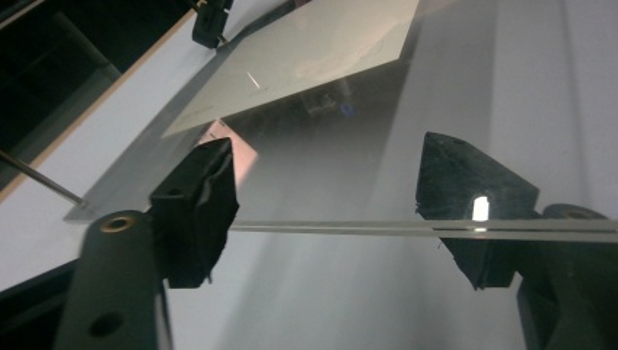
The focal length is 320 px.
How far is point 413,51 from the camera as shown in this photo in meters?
0.215

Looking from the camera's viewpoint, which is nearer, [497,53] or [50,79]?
[497,53]

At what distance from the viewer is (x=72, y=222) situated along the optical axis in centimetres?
24.5

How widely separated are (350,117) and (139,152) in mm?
193

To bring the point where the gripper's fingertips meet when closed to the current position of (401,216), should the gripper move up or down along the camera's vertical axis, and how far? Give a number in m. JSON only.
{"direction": "down", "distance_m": 0.023}

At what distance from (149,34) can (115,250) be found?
225.8 cm

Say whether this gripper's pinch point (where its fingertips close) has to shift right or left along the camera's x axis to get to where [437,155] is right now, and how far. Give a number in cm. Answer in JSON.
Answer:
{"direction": "right", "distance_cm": 3.4}

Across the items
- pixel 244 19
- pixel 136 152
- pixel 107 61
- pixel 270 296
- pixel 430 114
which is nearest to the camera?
pixel 270 296

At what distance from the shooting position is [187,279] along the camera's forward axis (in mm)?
84

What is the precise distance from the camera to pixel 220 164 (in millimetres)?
96

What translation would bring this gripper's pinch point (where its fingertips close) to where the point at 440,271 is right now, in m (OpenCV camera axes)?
(0.045, 0.041, 0.011)

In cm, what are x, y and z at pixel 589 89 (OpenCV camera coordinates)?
(12.7, -3.9, 14.2)

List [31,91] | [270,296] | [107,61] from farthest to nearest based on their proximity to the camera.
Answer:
[107,61] → [31,91] → [270,296]

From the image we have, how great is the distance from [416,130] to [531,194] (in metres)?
0.098

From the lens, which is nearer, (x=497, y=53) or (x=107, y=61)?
(x=497, y=53)

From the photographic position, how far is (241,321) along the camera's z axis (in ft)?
0.452

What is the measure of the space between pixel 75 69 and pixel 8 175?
0.567 m

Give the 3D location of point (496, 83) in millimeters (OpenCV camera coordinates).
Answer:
(99, -49, 167)

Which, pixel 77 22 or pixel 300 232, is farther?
pixel 77 22

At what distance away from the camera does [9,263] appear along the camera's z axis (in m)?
0.242

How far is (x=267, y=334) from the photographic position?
12.9 cm

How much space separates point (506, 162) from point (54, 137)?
6.175ft

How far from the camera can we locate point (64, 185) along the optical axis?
0.291 metres

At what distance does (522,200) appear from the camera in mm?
75

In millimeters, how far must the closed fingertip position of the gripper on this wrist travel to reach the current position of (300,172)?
75

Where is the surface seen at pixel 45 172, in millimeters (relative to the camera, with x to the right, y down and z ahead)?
(-275, -3, 328)
